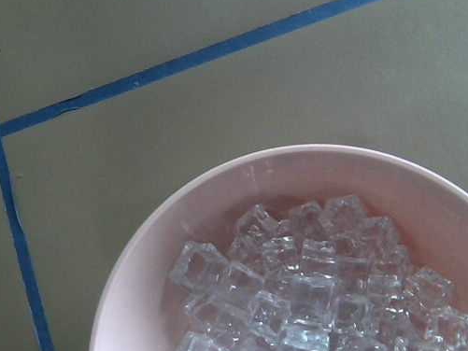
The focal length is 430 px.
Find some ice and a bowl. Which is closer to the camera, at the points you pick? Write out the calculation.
Ice: at (200, 265), depth ≈ 24.7 cm
Bowl: at (451, 233), depth ≈ 20.4 cm
Comparison: 20.4 < 24.7
Closer: bowl
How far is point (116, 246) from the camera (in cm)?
30.2
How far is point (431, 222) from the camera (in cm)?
21.1
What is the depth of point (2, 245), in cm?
31.3
